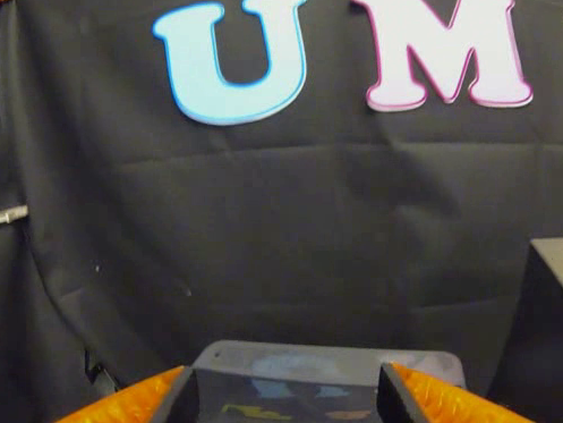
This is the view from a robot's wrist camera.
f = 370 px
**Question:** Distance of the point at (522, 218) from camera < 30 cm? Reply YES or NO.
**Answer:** NO

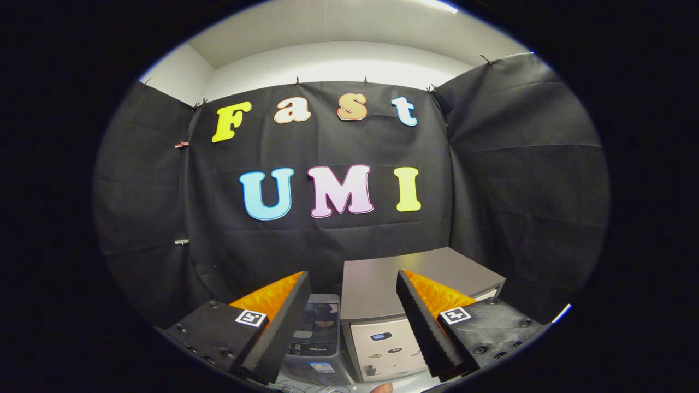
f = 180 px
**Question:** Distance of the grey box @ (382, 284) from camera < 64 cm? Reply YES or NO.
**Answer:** YES

